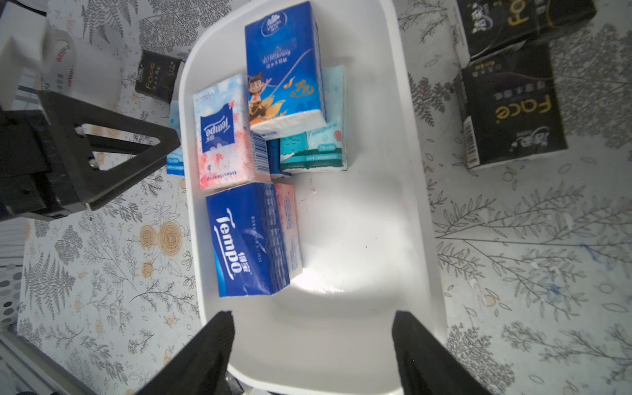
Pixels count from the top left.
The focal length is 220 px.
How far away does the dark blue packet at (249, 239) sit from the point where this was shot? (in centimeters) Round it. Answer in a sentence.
Measured from the camera, the dark blue packet at (249, 239) is 15 centimeters away.
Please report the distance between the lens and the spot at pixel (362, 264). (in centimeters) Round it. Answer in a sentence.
The spot at pixel (362, 264) sits 18 centimeters from the camera.
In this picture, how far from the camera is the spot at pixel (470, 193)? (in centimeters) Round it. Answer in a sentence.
The distance from the camera to the spot at pixel (470, 193) comes out to 16 centimeters.
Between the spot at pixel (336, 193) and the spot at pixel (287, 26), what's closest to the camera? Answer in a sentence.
Of the spot at pixel (287, 26) and the spot at pixel (336, 193), the one nearer the lens is the spot at pixel (287, 26).
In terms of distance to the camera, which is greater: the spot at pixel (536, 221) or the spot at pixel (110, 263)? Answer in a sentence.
When the spot at pixel (536, 221) and the spot at pixel (110, 263) are compared by camera distance, the farther is the spot at pixel (110, 263).
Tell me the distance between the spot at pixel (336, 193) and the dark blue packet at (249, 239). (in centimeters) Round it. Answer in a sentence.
Taking depth into account, the spot at pixel (336, 193) and the dark blue packet at (249, 239) are 8 centimeters apart.
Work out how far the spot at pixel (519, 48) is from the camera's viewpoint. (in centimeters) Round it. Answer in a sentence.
The spot at pixel (519, 48) lies at roughly 14 centimeters from the camera.
